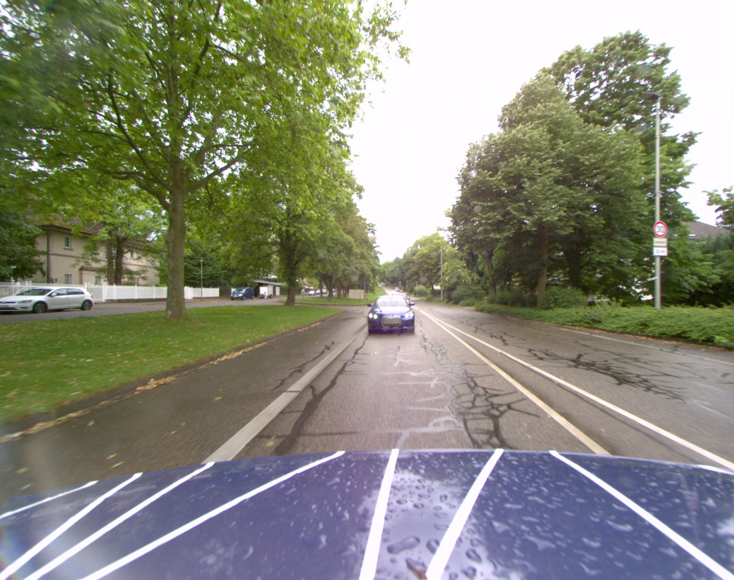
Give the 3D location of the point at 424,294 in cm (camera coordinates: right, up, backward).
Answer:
(1450, -116, -7398)

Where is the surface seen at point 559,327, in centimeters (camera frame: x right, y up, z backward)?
(942, -182, -1403)

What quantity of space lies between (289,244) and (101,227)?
18653 millimetres

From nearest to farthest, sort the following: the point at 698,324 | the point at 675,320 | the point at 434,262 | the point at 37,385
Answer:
the point at 37,385, the point at 698,324, the point at 675,320, the point at 434,262

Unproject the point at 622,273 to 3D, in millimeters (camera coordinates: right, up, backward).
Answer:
(14627, 949, -16164)

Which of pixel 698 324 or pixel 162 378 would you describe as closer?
pixel 162 378

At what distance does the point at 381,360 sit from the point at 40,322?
1470cm

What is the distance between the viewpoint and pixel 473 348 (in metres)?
8.63

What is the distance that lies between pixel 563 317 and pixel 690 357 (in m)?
7.43

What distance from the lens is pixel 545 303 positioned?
654 inches

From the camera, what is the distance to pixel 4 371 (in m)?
6.49

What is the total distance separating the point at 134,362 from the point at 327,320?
39.8ft

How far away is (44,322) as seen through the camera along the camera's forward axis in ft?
45.3

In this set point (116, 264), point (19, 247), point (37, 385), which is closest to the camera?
point (37, 385)

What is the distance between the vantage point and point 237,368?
7712 mm

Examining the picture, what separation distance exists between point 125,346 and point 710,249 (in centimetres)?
3601

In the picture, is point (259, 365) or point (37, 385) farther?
point (259, 365)

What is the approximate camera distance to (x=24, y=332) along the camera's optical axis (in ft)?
33.4

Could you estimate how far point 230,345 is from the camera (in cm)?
969

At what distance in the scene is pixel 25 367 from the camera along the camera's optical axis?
22.3 feet

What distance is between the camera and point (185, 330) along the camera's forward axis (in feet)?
38.2

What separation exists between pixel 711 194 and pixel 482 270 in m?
27.0

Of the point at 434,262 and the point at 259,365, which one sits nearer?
the point at 259,365
